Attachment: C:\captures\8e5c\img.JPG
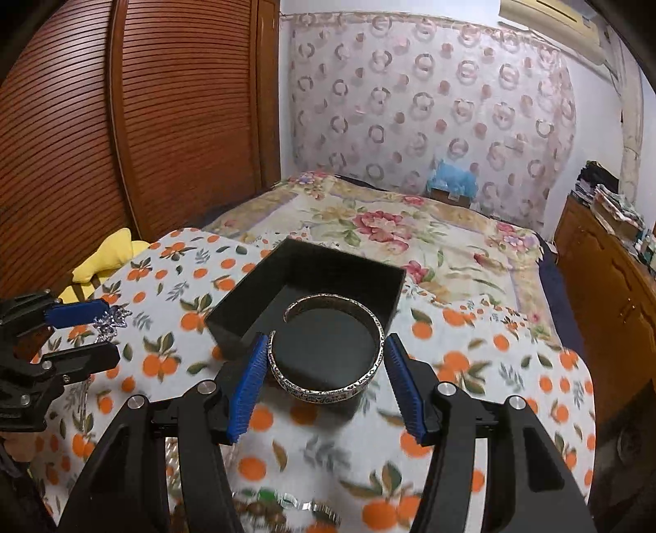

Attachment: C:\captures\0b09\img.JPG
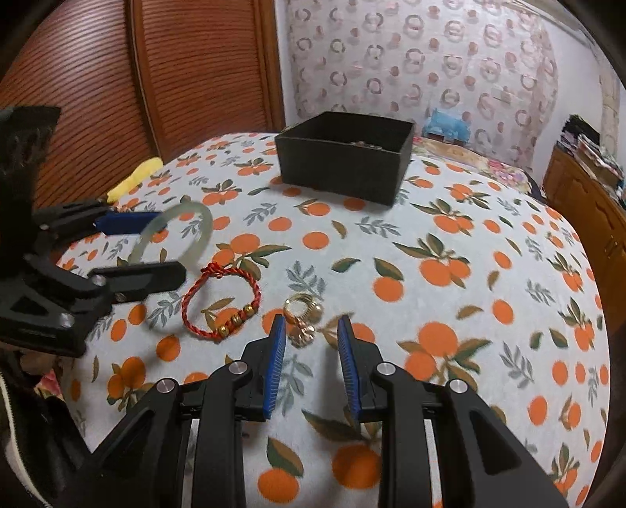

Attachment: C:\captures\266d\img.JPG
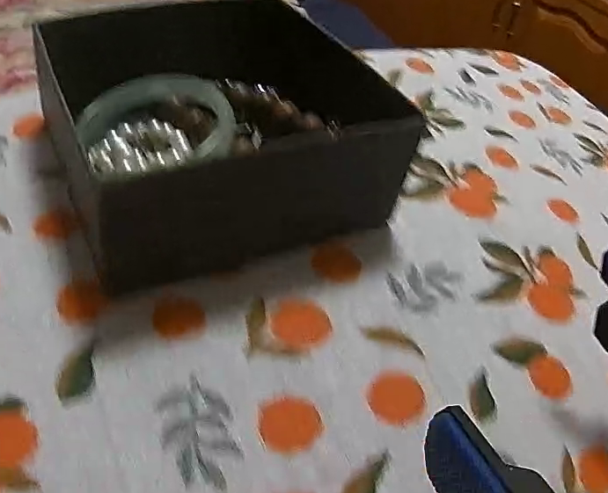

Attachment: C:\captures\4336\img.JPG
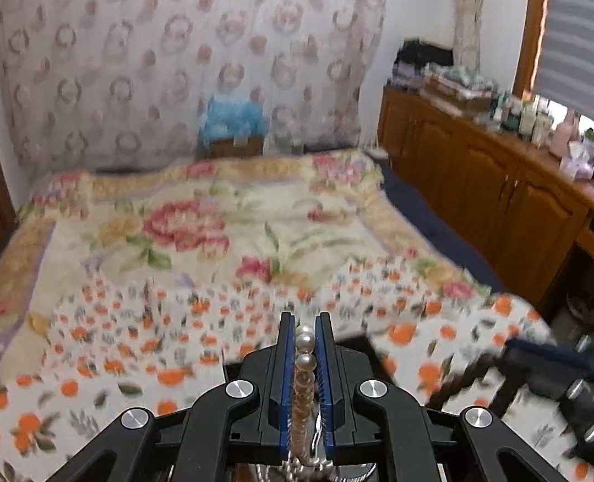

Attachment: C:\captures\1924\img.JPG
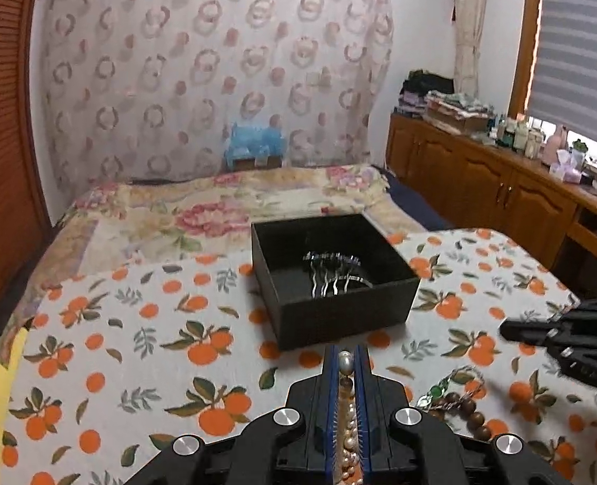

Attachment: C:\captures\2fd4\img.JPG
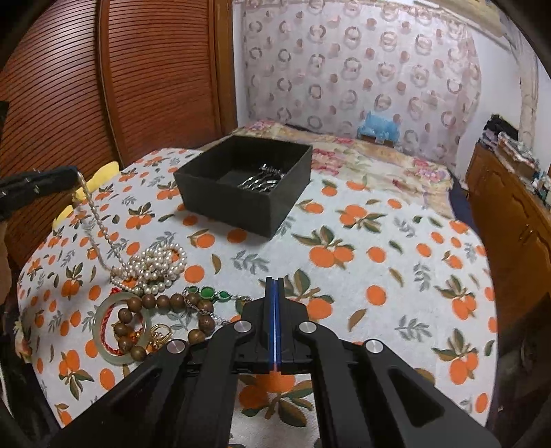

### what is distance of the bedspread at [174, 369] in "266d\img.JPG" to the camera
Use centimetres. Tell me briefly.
Somewhere near 17.0 centimetres.

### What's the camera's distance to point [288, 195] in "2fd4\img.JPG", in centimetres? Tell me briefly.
Around 22.6 centimetres.

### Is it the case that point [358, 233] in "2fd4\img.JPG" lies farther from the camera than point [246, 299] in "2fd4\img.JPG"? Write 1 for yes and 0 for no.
1

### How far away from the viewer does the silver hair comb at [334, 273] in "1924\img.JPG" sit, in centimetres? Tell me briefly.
35.0 centimetres, roughly.

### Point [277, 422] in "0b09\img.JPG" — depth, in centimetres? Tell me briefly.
Depth: 10.7 centimetres.

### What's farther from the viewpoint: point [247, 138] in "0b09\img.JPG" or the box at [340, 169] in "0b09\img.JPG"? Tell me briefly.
I'd go with point [247, 138] in "0b09\img.JPG".

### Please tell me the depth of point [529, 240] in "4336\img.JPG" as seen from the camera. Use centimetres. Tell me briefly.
It's about 120.1 centimetres away.

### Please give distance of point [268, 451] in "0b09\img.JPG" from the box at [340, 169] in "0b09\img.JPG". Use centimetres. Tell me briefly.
I get 22.8 centimetres.

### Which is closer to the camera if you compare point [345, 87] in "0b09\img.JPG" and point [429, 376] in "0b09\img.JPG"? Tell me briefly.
It looks like point [429, 376] in "0b09\img.JPG" is nearer.

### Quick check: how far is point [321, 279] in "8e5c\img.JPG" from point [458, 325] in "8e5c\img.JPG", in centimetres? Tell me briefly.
approx 15.6 centimetres

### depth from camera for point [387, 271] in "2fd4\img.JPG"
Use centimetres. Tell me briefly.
Close to 18.5 centimetres.

